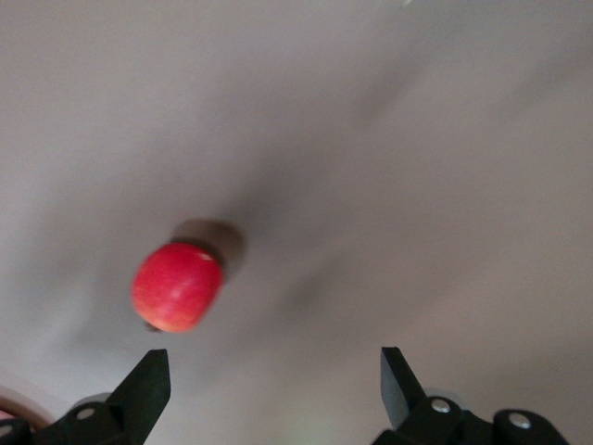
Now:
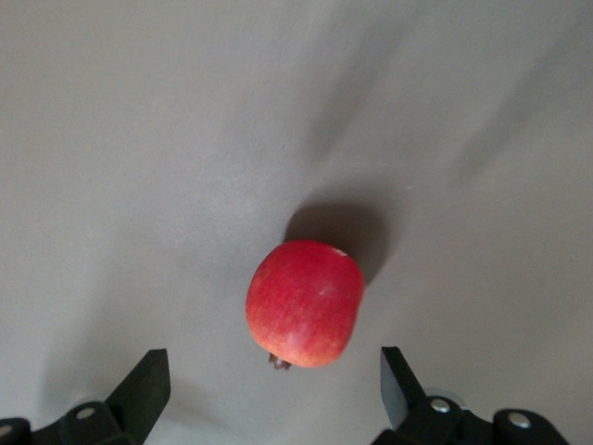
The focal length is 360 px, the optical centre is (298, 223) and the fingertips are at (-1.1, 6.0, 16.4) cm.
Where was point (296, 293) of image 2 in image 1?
[167, 282]
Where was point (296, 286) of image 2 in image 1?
[168, 277]
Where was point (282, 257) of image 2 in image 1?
[162, 255]
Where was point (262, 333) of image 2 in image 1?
[140, 305]
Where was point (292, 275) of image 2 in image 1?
[166, 269]
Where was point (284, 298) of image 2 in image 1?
[158, 284]
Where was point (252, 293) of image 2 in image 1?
[138, 277]
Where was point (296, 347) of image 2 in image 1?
[161, 318]
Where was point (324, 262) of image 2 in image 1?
[191, 263]
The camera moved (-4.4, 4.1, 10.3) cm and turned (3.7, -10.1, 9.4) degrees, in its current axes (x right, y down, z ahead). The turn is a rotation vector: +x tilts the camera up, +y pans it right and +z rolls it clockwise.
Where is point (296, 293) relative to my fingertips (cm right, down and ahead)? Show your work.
Match in image 1: (167, 282)
Lens distortion: small
Without the rotation = (167, 282) rotated by (-3.7, 10.1, -9.4) degrees = (246, 318)
Disparity in x = 246 - 296 = -50 px
Pixels from centre = 246 - 298 = -52 px
Depth = (focal length · move right - pixels from centre · move ahead) / disparity = (360 · (-4.4) - (-52) · 10.3) / (-50) = (-1584 - (-535.6)) / (-50) = -1048.4 / (-50) = 21.0 cm
Right of the camera = (x - centre x) · depth / focal length = (296 - 298) · 21.0 / 360 = -0.1 cm
Down from the camera = (y - centre y) · depth / focal length = (293 - 223) · 21.0 / 360 = 4.1 cm
From the fingertips = (right, down, depth) - fingertips = (-0.1, 4.1, 21.0) - (-1.1, 6.0, 16.4) = (1.0, -1.9, 4.6) cm
Between the fingers? no
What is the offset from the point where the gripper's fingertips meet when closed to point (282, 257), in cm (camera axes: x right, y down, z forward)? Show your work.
Match in image 1: (162, 255)
Lens distortion: small
Without the rotation = (162, 255) rotated by (-3.7, 10.1, -9.4) degrees = (238, 292)
Disparity in x = 238 - 282 = -44 px
Pixels from centre = 238 - 298 = -60 px
Depth = (focal length · move right - pixels from centre · move ahead) / disparity = (360 · (-4.4) - (-60) · 10.3) / (-44) = (-1584 - (-618)) / (-44) = -966 / (-44) = 22.0 cm
Right of the camera = (x - centre x) · depth / focal length = (282 - 298) · 22.0 / 360 = -1.0 cm
Down from the camera = (y - centre y) · depth / focal length = (257 - 223) · 22.0 / 360 = 2.1 cm
From the fingertips = (right, down, depth) - fingertips = (-1.0, 2.1, 22.0) - (-1.1, 6.0, 16.4) = (0.1, -3.9, 5.6) cm
Between the fingers? no
